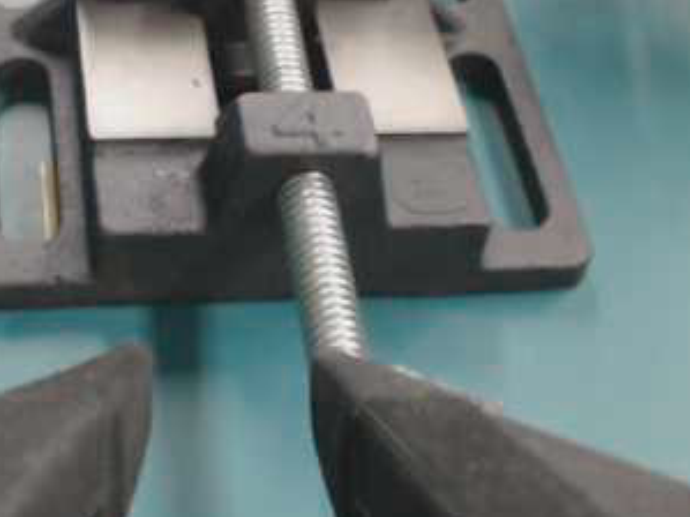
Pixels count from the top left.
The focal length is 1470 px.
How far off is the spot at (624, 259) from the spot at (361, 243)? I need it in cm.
Approx. 8.3 centimeters.

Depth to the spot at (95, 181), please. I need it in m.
Approx. 0.366 meters.

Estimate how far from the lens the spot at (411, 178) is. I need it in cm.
Approx. 38.2 centimeters.

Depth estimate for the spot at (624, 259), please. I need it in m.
Approx. 0.415 meters.

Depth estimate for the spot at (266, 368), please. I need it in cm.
Approx. 37.0 centimeters.

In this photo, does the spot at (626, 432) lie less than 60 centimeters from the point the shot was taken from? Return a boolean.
True

